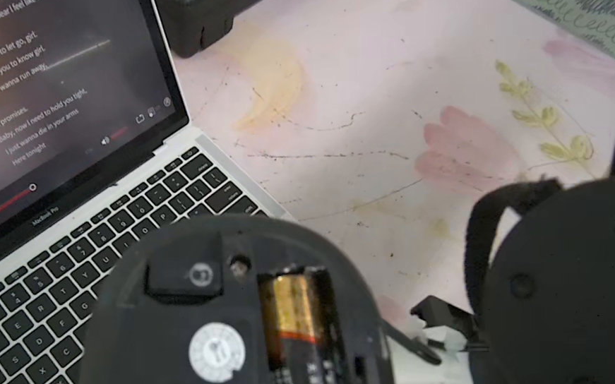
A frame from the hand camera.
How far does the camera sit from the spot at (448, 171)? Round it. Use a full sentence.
From the lens, the spot at (448, 171) is about 0.48 m away.
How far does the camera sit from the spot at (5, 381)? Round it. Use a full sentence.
From the lens, the spot at (5, 381) is about 0.28 m away.
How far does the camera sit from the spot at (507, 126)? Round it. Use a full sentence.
From the lens, the spot at (507, 126) is about 0.53 m away.
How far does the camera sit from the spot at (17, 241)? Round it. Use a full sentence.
From the lens, the spot at (17, 241) is about 0.33 m away.
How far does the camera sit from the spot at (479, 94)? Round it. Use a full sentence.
From the lens, the spot at (479, 94) is about 0.55 m away.
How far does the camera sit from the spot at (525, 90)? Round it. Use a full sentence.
From the lens, the spot at (525, 90) is about 0.57 m away.
